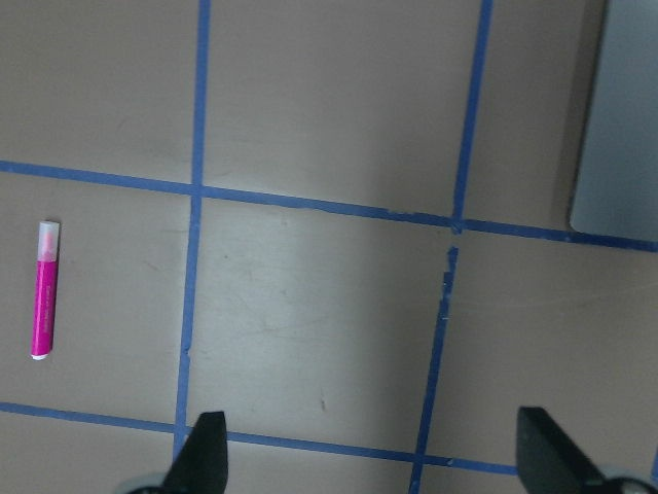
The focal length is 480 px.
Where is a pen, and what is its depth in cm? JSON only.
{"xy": [45, 290], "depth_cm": 44.6}
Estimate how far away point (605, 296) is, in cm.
45.3
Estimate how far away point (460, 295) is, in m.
0.454
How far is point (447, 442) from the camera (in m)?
0.480
